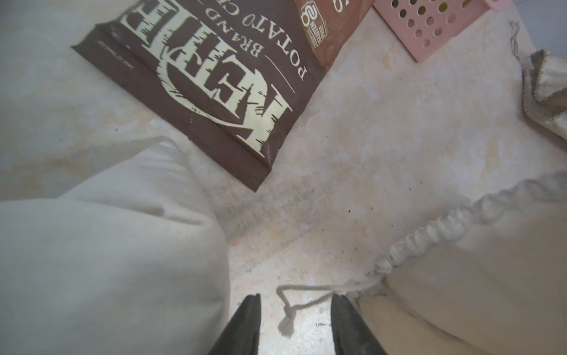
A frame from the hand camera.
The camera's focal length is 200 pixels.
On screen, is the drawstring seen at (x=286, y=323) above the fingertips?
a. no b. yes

a. no

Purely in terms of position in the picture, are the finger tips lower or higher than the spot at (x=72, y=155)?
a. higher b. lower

b. lower

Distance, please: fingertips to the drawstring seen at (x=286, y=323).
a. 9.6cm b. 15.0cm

a. 9.6cm

